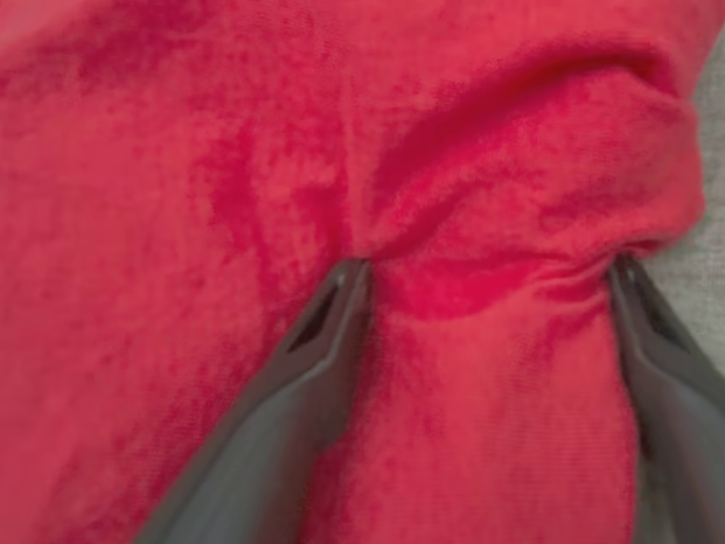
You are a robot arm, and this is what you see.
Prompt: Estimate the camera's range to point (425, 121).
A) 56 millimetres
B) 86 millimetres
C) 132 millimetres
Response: B) 86 millimetres

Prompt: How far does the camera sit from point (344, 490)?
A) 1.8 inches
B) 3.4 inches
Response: B) 3.4 inches

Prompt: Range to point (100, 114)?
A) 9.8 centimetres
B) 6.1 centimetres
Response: A) 9.8 centimetres

